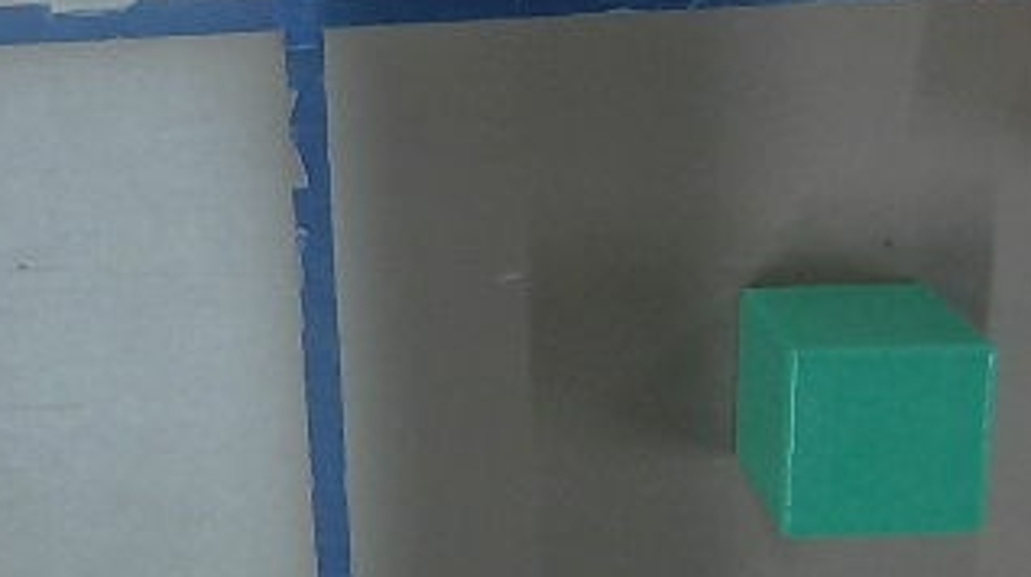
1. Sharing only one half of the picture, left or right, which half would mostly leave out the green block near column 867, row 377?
left
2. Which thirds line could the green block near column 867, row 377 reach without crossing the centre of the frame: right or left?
right
